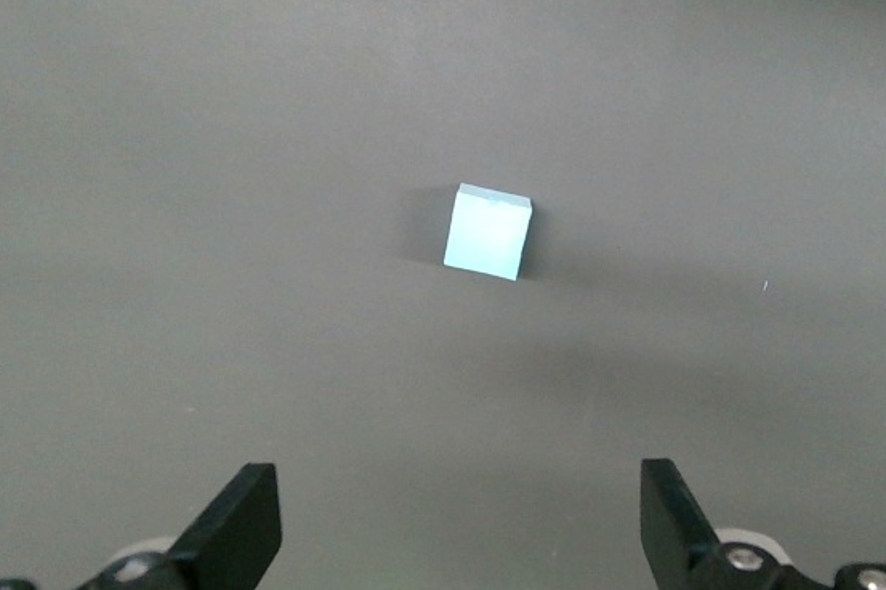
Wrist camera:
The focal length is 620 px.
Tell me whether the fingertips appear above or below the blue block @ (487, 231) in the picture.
In the picture, the fingertips are below the blue block @ (487, 231).

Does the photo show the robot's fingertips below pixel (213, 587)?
No.

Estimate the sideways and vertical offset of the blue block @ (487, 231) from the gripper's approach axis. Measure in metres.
The gripper should go 0.001 metres to the left and 0.061 metres up.

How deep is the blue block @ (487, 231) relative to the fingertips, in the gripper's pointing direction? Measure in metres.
0.318 metres or so.

